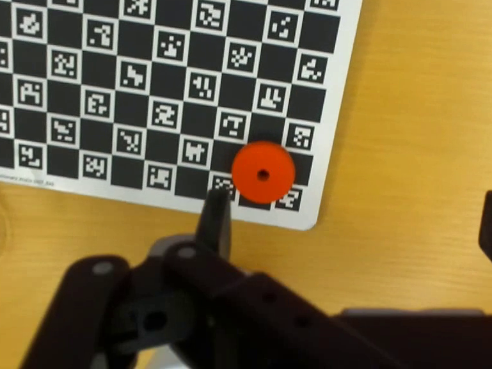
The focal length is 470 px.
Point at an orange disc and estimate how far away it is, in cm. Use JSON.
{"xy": [263, 171], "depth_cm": 27.8}
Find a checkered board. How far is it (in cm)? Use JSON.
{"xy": [98, 43], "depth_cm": 26.4}
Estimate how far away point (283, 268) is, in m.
0.308
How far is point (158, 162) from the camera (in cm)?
28.4
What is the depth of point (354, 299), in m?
0.312
